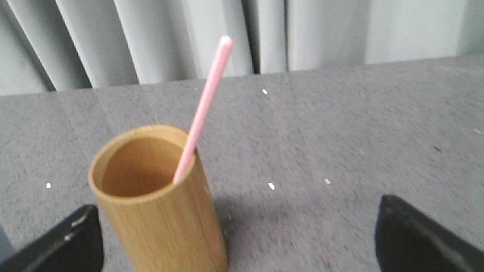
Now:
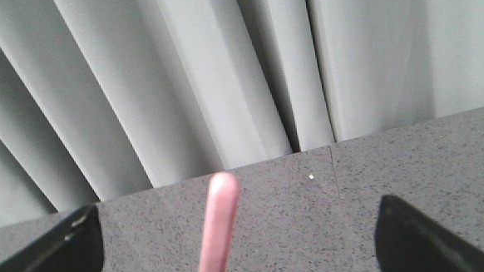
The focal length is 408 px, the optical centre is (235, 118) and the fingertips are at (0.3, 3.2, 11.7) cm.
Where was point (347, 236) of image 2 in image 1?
[280, 129]
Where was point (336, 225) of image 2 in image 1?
[275, 123]
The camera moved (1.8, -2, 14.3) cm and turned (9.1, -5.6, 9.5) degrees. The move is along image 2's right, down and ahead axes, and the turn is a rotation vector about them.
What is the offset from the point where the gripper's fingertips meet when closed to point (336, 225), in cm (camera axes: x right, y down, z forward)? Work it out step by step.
Same point in image 1: (275, 123)
Lens distortion: small
With the camera's turn undone = (275, 123) rotated by (-9.1, 5.6, -9.5) degrees = (322, 179)
Shift in y = 179 - 225 = -46 px
Pixels from centre = 179 - 118 = 61 px
Depth = (focal length * move down - pixels from centre * move ahead) / shift = (408 * (-2) - 61 * 14.3) / (-46) = (-816 - 872.3) / (-46) = -1688.3 / (-46) = 36.7 cm
Right of the camera = (x - centre x) * depth / focal length = (336 - 235) * 36.7 / 408 = 9.1 cm
Down from the camera = (y - centre y) * depth / focal length = (225 - 118) * 36.7 / 408 = 9.6 cm
From the fingertips = (right, down, depth) - fingertips = (9.1, 9.6, 36.7) - (0.3, 3.2, 11.7) = (8.8, 6.4, 25.0) cm
If I closed now, would that point be between the fingertips? no
